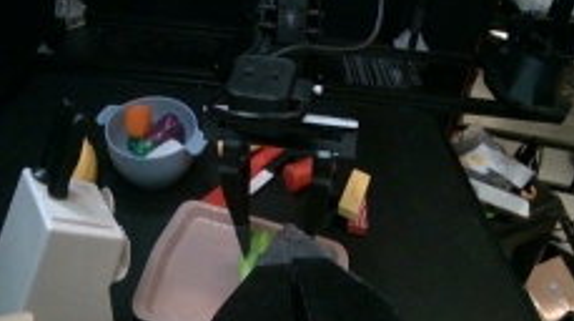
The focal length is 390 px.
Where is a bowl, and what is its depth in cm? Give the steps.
Pixel: (154, 171)
Opposite edges: (141, 98), (168, 184)
Apparent size = √((168 − 141)² + (184 − 98)²) = 90 px
True size ≈ 12.2 cm
Distance = focal length × true size / apparent size = 390 × 12.2 / 90 = 52.9 cm
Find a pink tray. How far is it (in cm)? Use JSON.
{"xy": [191, 267], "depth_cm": 44.5}
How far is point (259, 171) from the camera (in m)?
0.562
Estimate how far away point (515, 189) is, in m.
0.855
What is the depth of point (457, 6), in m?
0.812
